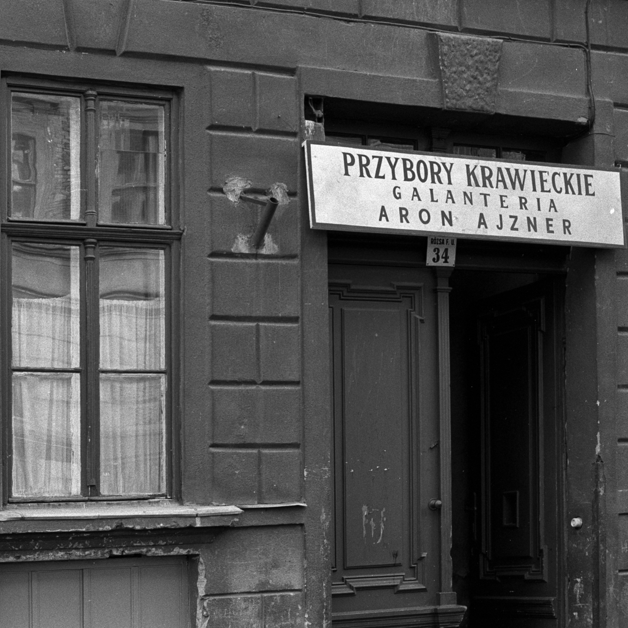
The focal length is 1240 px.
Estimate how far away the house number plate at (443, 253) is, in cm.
824.2
